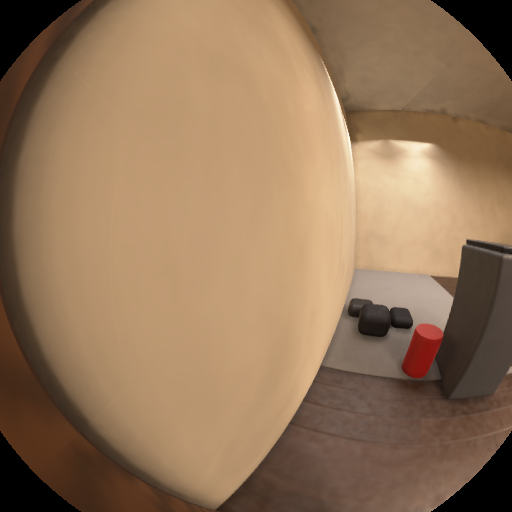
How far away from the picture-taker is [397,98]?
1636 millimetres

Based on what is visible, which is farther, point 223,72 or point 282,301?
point 282,301

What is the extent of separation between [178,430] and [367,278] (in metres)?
2.815

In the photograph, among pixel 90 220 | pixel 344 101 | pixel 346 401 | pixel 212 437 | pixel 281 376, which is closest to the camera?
pixel 90 220

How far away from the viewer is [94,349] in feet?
0.262

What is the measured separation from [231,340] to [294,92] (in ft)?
1.787

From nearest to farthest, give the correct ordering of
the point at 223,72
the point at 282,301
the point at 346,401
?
1. the point at 223,72
2. the point at 282,301
3. the point at 346,401

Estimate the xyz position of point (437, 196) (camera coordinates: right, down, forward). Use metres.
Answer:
(3.022, -0.991, 1.945)

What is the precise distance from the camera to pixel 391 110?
2.014 m

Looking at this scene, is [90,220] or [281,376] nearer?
[90,220]

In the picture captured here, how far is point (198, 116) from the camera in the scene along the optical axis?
0.137 meters

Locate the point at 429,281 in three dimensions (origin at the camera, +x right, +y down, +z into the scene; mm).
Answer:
(2578, 379, 1910)

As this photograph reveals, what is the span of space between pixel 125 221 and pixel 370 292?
2.275m

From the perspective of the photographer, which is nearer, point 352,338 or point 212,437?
point 212,437

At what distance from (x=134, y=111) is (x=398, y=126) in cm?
392.7

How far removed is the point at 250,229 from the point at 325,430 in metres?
0.798

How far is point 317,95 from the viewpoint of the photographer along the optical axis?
0.560 meters

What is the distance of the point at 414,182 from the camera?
215.2 cm

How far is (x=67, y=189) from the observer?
0.209ft

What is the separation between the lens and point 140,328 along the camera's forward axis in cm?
11.3

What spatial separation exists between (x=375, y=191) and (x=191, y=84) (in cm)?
335.8

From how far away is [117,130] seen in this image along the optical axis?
0.268ft

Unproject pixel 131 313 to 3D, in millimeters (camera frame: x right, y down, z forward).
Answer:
(-88, 41, 107)
